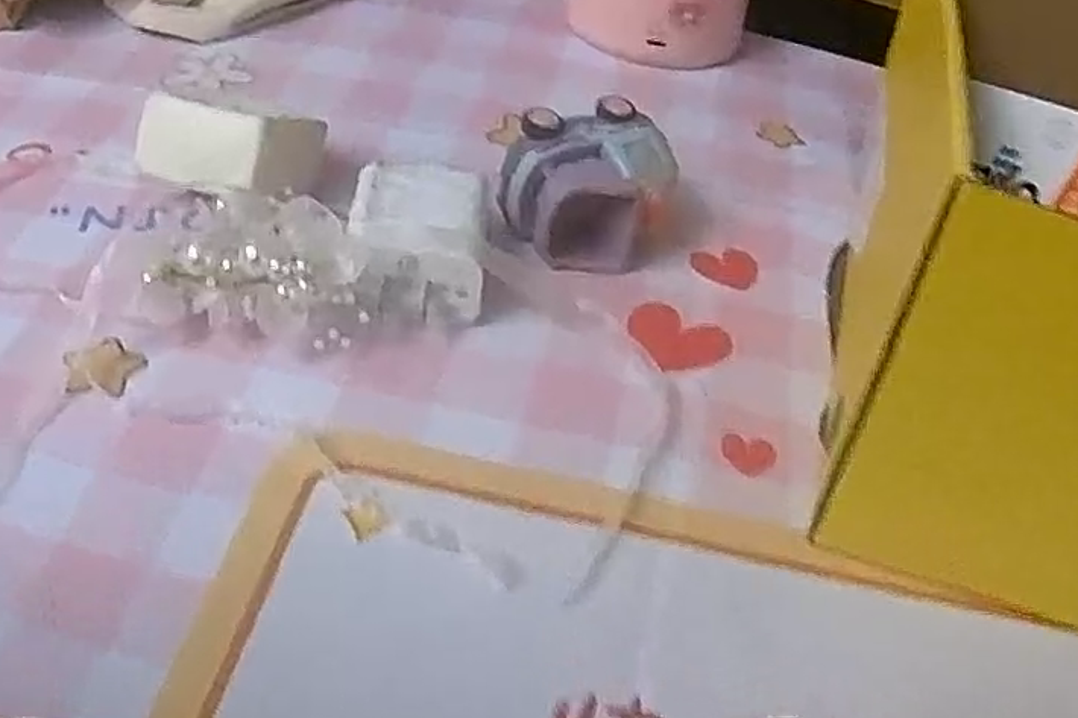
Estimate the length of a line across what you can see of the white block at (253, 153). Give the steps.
True size ≈ 6.7 cm
Edge pixels: (135, 133), (324, 166)
Size in the image = √((324 - 135)² + (166 - 133)²) = 192 px
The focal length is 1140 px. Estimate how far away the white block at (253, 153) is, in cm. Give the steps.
Depth = focal length · true size / size in the image = 1140 · 6.7 / 192 = 39.8 cm
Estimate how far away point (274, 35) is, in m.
0.491
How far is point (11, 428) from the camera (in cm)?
31.5
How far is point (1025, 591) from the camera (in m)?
0.276
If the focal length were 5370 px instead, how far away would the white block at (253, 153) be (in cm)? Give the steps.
Depth = focal length · true size / size in the image = 5370 · 6.7 / 192 = 187.4 cm
